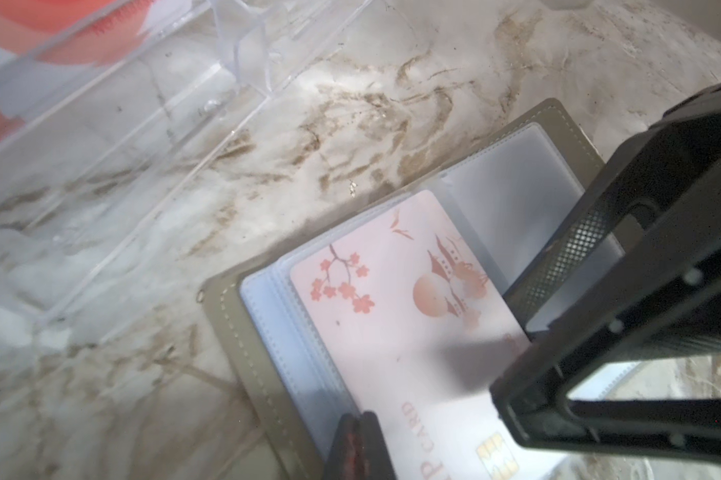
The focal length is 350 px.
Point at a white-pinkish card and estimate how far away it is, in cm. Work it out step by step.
Pixel: (416, 325)
Edges: (358, 408), (517, 325)
Span in the image = √((517 − 358)² + (408 − 325)²) = 179 px
Real span ≈ 5.3 cm
Depth = focal length × real span / span in the image = 350 × 5.3 / 179 = 10.4 cm
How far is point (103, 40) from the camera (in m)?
0.089
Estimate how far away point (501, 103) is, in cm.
17.6
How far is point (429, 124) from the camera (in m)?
0.156
